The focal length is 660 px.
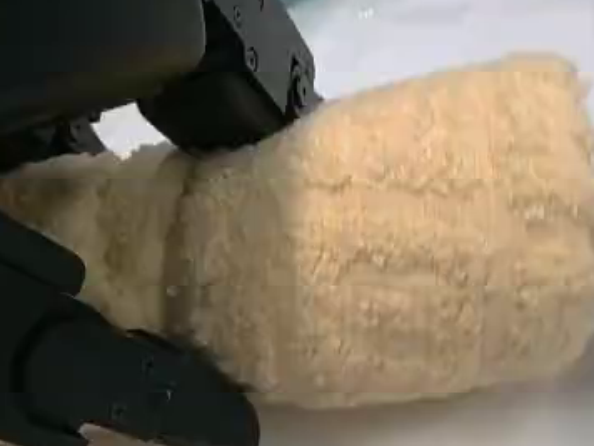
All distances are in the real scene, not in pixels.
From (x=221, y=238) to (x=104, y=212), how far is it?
23 millimetres

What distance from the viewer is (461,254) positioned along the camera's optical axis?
117mm

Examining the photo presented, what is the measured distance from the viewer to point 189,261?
4.80 inches

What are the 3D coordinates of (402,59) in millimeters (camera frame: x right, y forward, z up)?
(37, 243, 59)

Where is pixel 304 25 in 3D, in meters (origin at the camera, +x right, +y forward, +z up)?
(0.003, 0.279, 0.083)

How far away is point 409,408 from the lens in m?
0.142

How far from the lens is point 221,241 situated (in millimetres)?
121

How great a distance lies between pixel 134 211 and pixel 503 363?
7.4 centimetres

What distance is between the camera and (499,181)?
11.8 cm

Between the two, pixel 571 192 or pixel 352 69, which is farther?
pixel 352 69

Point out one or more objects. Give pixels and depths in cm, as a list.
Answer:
- towel (406, 251): 11.7 cm

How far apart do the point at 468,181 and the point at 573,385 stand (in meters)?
0.052

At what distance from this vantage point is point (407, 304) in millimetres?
118

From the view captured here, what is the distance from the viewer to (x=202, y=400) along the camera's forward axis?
0.111 meters

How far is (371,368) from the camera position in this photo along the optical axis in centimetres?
12.2

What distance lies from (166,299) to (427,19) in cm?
18.0

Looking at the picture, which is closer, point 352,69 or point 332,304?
point 332,304
